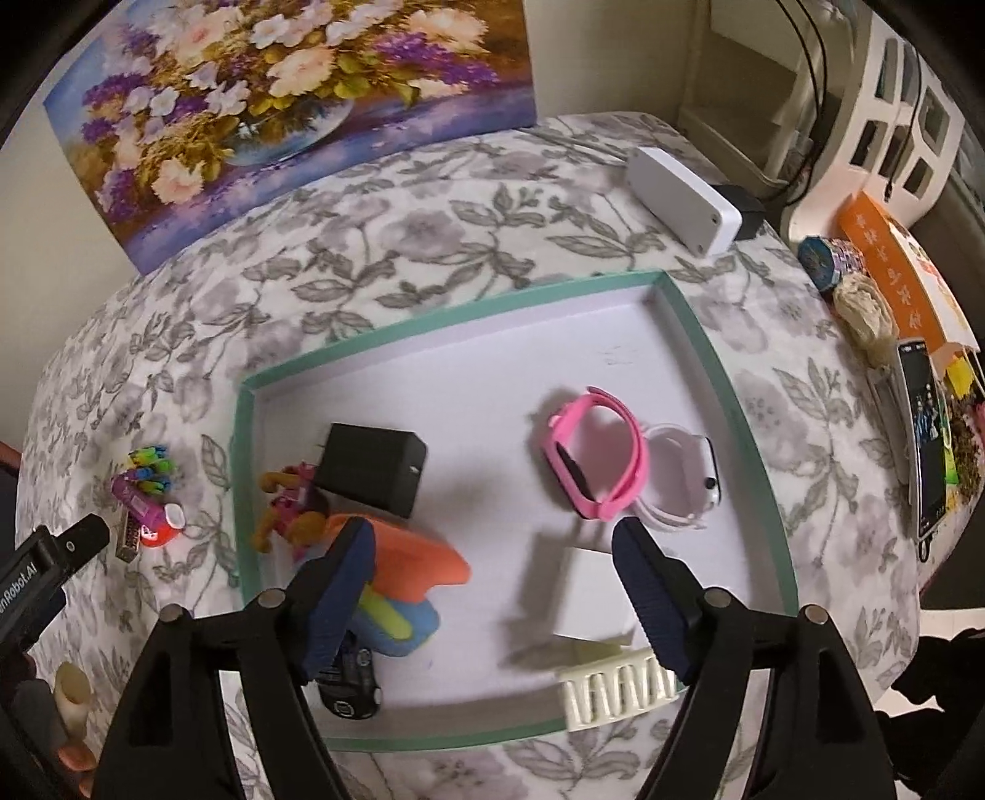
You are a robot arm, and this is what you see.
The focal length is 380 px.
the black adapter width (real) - 3.9 cm.
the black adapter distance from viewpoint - 17.9 cm.
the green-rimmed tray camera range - 21.3 cm.
